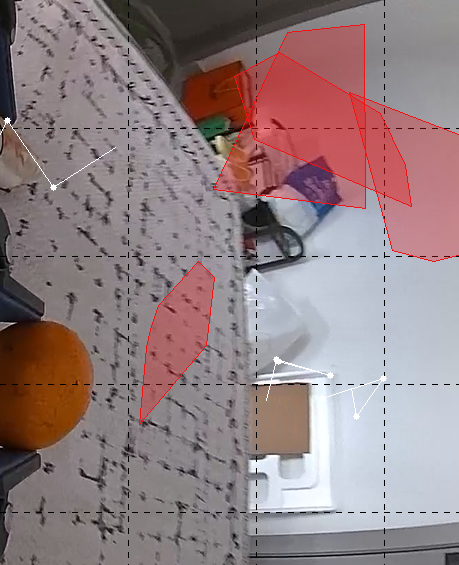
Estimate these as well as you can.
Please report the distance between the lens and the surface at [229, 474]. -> ~0.39 m
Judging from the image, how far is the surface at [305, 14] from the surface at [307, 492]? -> ~2.36 m
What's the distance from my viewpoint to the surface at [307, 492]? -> ~1.53 m
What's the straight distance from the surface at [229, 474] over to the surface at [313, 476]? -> ~1.28 m
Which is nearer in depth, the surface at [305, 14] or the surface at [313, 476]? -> the surface at [313, 476]
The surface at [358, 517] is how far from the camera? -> ~1.45 m
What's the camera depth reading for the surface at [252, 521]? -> ~1.56 m
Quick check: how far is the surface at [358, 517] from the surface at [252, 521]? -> ~0.36 m
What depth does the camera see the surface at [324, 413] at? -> ~1.64 m
